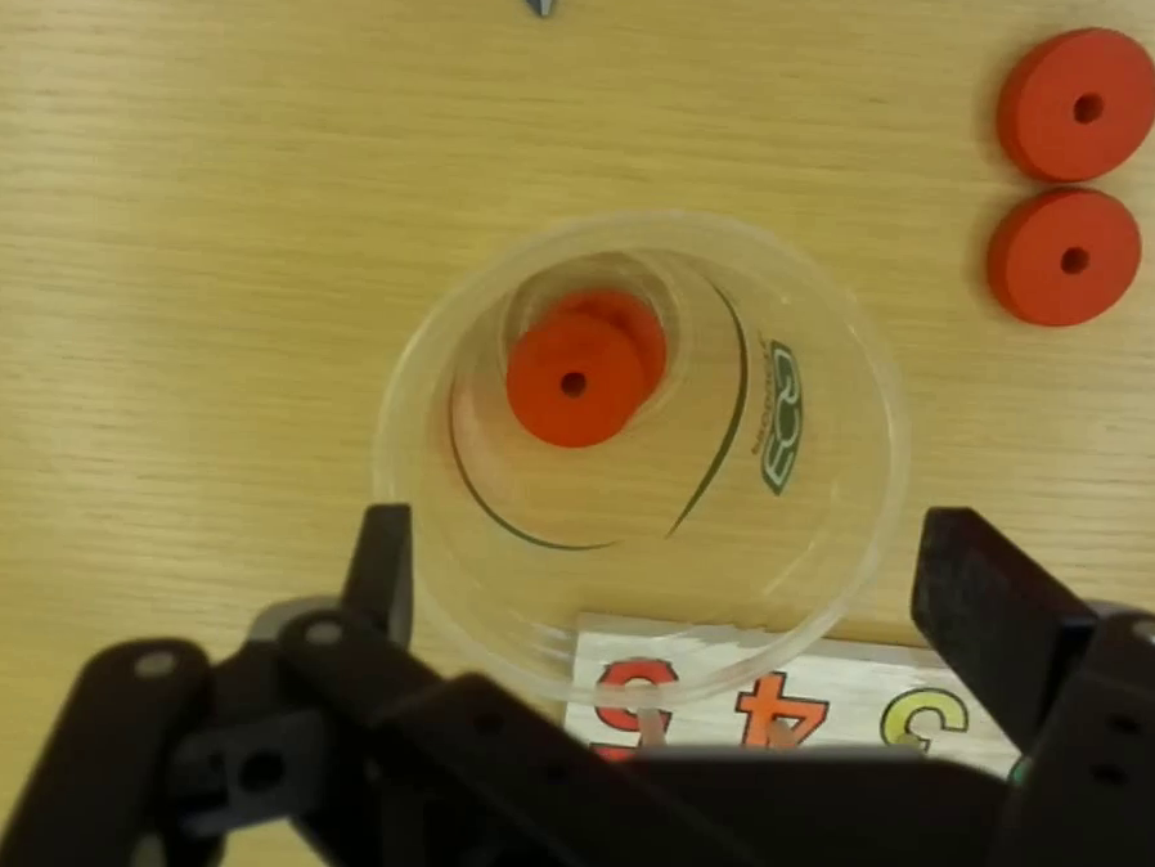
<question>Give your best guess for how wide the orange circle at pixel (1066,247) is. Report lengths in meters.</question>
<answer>0.038 meters.</answer>
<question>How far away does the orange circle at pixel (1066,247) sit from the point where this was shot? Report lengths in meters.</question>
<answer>0.249 meters.</answer>
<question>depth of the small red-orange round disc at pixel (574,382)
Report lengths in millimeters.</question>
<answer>256 millimeters.</answer>
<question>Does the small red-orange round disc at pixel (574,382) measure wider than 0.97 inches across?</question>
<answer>Yes.</answer>
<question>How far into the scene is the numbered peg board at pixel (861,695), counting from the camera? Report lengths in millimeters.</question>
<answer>296 millimeters.</answer>
